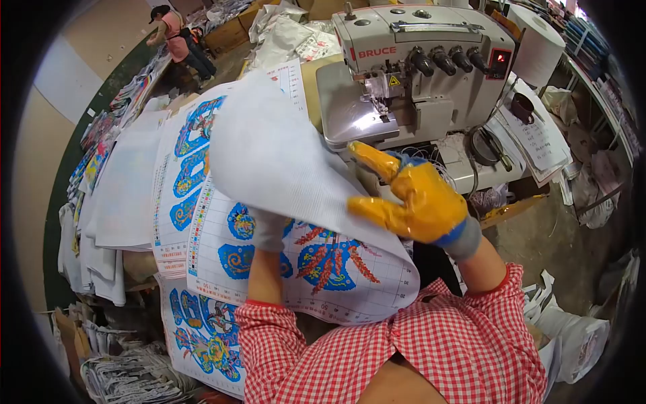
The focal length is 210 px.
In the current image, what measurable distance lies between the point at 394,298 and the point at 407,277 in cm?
4.9

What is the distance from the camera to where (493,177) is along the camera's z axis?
0.323m

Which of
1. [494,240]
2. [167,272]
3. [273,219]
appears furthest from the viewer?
[494,240]

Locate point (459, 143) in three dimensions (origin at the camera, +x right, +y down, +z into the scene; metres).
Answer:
(0.268, -0.118, 0.362)

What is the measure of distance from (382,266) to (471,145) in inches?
11.76

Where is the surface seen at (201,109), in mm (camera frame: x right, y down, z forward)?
(-440, -308, 562)

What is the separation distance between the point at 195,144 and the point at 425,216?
61.3 cm

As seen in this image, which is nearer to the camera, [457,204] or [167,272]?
[457,204]

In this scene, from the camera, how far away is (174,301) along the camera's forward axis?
0.650m

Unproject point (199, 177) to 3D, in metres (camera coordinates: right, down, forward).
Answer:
(-0.342, -0.059, 0.465)

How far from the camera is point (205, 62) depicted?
6.345ft

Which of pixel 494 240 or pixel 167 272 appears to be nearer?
pixel 167 272

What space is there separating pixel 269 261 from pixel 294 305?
171 mm

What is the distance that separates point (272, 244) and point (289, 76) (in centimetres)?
51.1

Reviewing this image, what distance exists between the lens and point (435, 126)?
343 mm

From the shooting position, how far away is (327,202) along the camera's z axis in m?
0.271

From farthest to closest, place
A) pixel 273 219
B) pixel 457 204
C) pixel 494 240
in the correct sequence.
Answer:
pixel 494 240, pixel 273 219, pixel 457 204

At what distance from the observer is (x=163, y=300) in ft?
2.147

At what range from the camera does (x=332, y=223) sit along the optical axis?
10.26 inches

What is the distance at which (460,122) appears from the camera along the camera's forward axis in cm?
34.2

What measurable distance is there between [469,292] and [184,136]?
0.831m

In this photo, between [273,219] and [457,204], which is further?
[273,219]

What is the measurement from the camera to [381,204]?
0.635 ft
